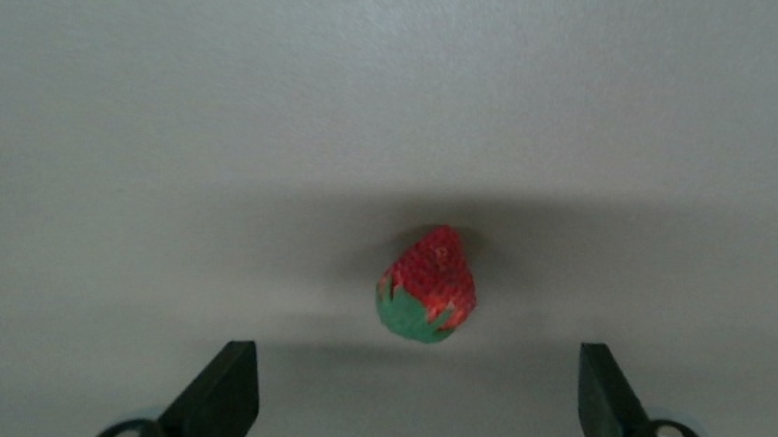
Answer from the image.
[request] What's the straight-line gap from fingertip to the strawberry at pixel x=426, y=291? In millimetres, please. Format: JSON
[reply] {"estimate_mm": 19}
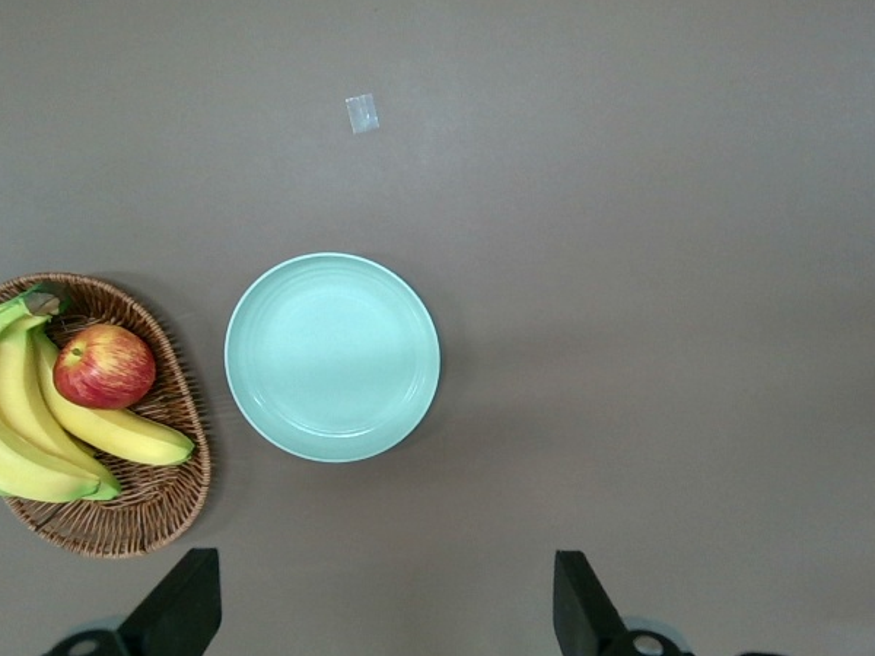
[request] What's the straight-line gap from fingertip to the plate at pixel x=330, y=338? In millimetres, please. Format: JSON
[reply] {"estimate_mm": 387}
